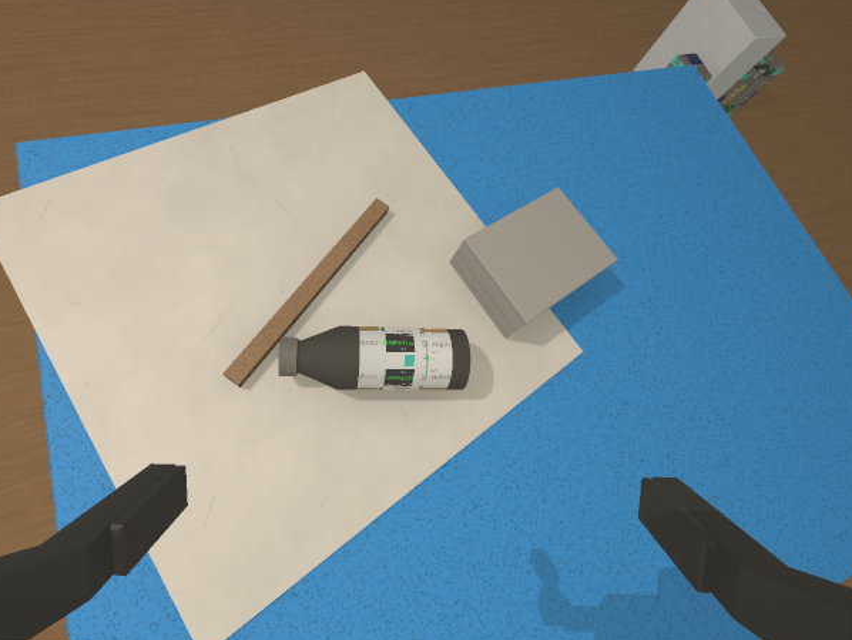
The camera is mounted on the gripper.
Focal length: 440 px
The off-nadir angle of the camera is 23 deg.
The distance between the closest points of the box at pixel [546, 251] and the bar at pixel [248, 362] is 3 inches.
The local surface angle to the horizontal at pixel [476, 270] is 89 deg.
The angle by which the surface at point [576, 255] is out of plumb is 90 deg.
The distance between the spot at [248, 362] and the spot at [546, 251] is 11 inches.
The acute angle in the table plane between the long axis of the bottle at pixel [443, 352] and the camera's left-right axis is 3 deg.
